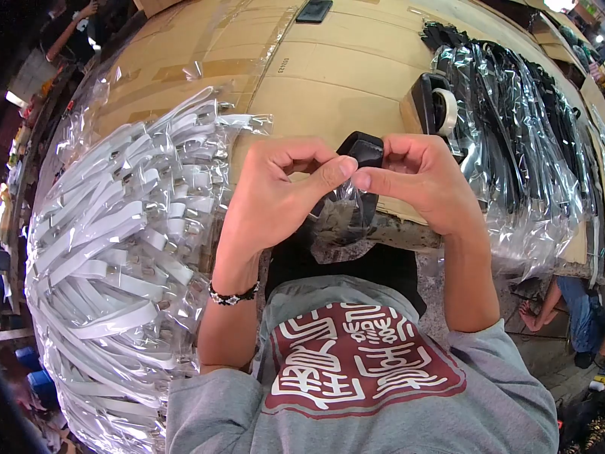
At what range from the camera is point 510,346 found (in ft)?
0.636

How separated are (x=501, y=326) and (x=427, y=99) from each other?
395 mm

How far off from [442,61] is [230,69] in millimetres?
509

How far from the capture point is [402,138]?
18.6 cm

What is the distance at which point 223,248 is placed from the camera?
19.3 cm

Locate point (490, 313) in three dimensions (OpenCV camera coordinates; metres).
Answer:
(0.250, 0.118, 0.220)

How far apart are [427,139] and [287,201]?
13.3 centimetres

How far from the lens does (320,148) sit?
0.607ft

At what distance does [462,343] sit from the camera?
0.233 metres

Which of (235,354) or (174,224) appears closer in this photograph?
(235,354)

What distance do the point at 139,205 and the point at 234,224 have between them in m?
0.253

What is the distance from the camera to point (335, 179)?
0.612ft

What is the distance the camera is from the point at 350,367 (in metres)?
0.264

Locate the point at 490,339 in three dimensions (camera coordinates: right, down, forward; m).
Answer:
(0.248, 0.154, 0.208)

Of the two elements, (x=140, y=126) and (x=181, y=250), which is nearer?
(x=181, y=250)

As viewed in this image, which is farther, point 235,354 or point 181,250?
point 181,250

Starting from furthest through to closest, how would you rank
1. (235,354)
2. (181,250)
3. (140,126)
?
(140,126) > (181,250) > (235,354)

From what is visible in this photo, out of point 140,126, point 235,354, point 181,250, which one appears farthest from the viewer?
point 140,126

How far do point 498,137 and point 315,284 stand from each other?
20.32 inches

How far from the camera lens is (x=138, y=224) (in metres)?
0.313

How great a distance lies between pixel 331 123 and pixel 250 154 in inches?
11.32

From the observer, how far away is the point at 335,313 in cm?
37.2

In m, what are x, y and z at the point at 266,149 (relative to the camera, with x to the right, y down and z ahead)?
(-0.029, -0.059, 0.172)
